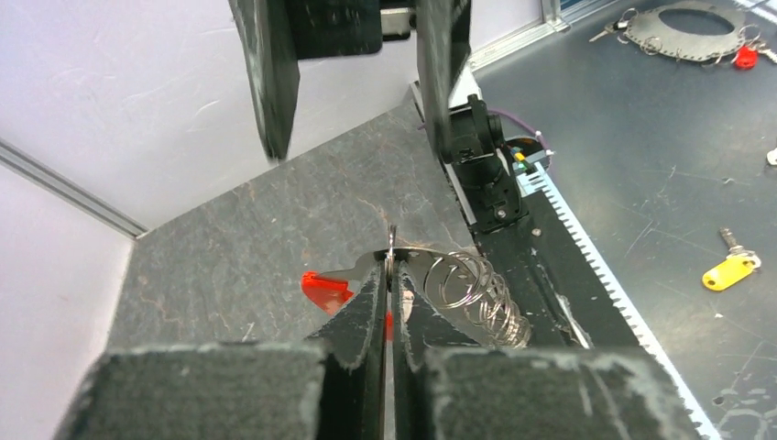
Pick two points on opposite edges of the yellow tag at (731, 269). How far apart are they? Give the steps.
Physical size ~ 5.0 cm
Endpoints: (706, 287), (749, 258)
Apparent size = sqrt((749 - 706)**2 + (287 - 258)**2) = 52 px
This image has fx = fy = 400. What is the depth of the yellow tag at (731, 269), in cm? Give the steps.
Distance from the camera = focal length * physical size / apparent size = 400 * 5.0 / 52 = 38.5 cm
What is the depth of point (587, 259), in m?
0.477
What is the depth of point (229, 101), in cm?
75.2
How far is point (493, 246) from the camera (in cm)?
53.8
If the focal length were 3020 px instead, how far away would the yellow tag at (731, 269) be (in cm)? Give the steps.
Distance from the camera = focal length * physical size / apparent size = 3020 * 5.0 / 52 = 290.4 cm
